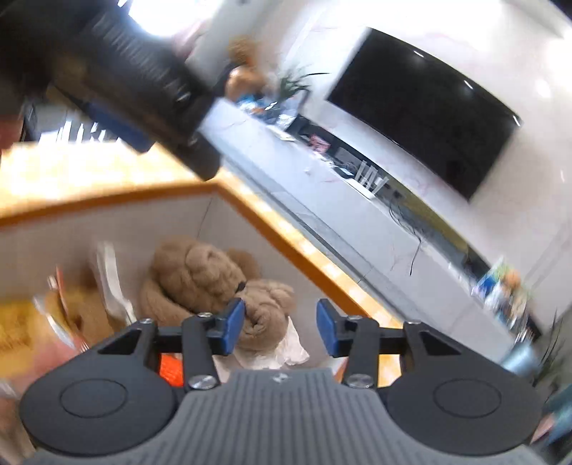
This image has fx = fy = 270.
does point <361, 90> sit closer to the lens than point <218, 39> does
Yes

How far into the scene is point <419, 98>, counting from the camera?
The range from the camera to point <419, 98> is 1.30 m.

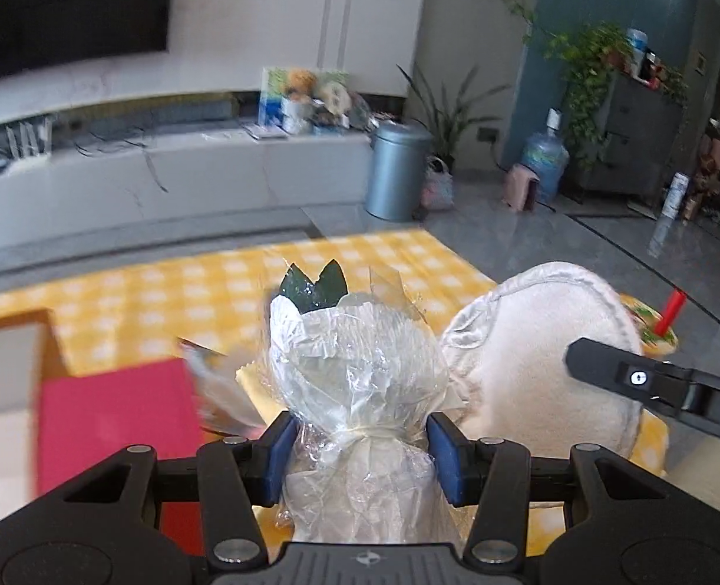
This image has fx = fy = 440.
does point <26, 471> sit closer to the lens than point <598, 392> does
No

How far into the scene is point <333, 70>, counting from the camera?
The range from the camera to point <333, 70> is 1.83 m.

